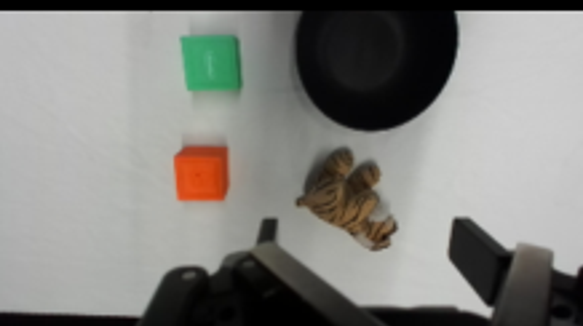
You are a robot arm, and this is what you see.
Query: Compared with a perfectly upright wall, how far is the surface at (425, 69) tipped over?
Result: 27 deg.
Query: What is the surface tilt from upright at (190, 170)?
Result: 87 deg.
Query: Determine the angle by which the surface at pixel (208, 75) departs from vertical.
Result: 84 deg.
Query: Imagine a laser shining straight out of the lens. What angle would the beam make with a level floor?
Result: 76 deg.
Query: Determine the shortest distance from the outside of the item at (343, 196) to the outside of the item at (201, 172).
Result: 0.089 m.
